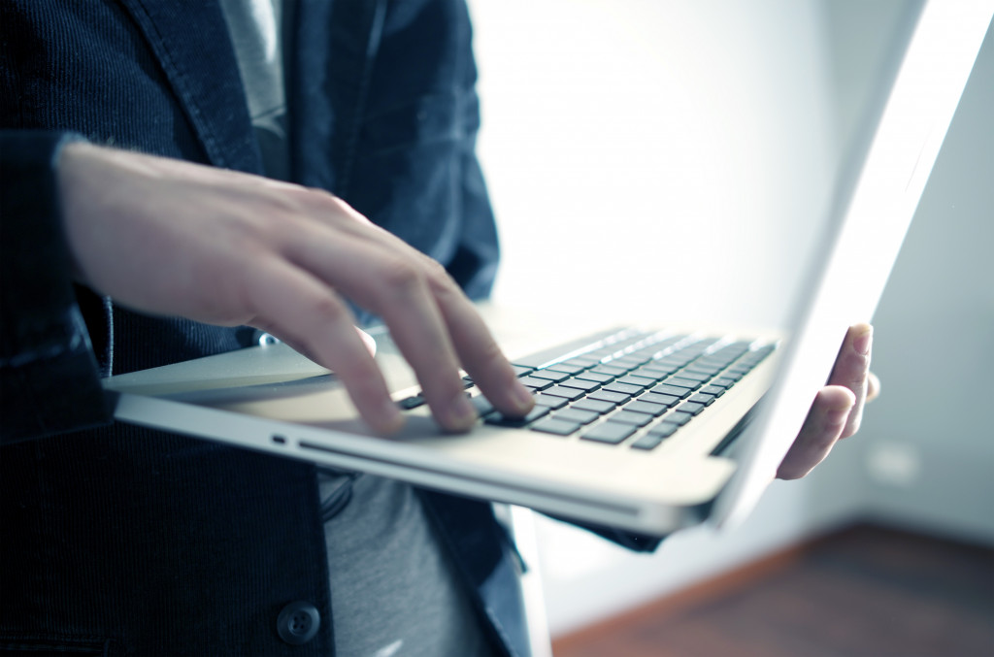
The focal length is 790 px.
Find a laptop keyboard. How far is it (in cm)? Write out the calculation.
Position in the image: (624, 385)
Edge pixels: (404, 407), (774, 346)
Apparent size = √((774 − 404)² + (407 − 346)²) = 375 px
Physical size ≈ 15.1 cm
Depth = focal length × physical size ÷ apparent size = 790 × 15.1 ÷ 375 = 31.8 cm
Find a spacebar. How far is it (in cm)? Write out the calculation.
Position in the image: (564, 349)
Edge pixels: (514, 364), (621, 329)
Apparent size = √((621 − 514)² + (364 − 329)²) = 113 px
Physical size ≈ 5.3 cm
Depth = focal length × physical size ÷ apparent size = 790 × 5.3 ÷ 113 = 37.1 cm
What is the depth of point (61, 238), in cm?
22.9
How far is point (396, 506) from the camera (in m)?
0.379
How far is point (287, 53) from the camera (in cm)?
44.5
